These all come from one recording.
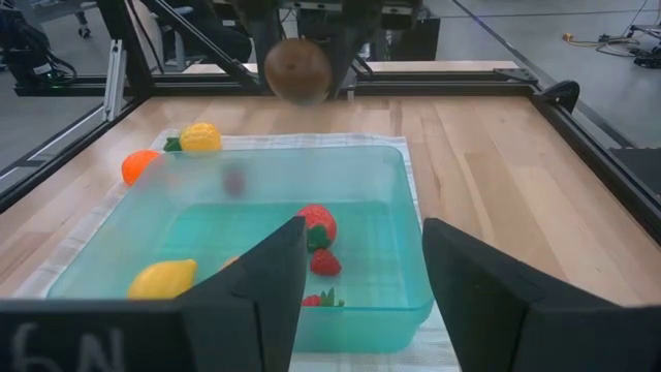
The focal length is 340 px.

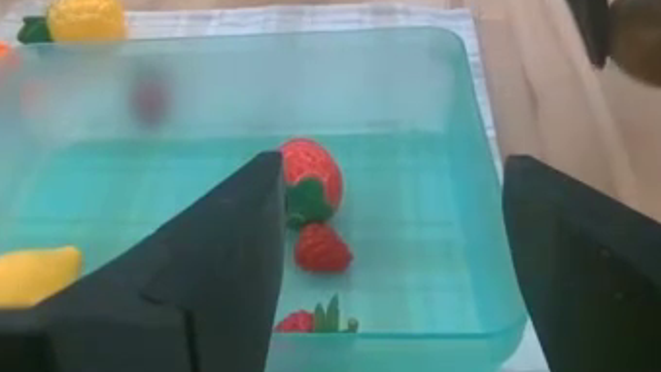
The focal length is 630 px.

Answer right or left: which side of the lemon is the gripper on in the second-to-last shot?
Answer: right
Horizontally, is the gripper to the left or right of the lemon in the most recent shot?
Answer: right
